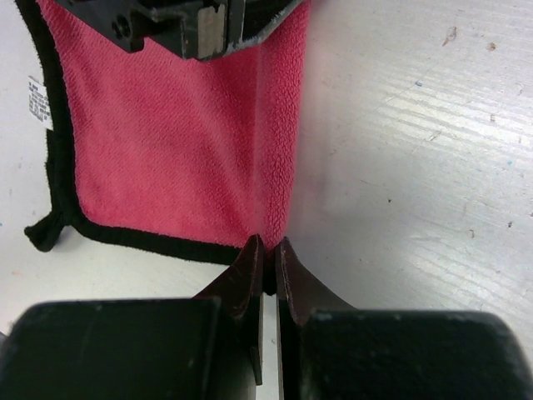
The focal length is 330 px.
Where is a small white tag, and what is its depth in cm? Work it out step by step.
Position in the image: (39, 107)
Edges: (34, 78), (42, 123)
Apparent size = √((42 - 34)² + (123 - 78)²) = 46 px
Actual size ≈ 2.7 cm
Depth = focal length × actual size / apparent size = 330 × 2.7 / 46 = 19.4 cm
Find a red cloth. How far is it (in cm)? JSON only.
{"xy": [186, 143], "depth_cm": 16.7}
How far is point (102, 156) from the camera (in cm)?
18.9
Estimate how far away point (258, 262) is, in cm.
11.2
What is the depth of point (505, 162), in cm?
12.4
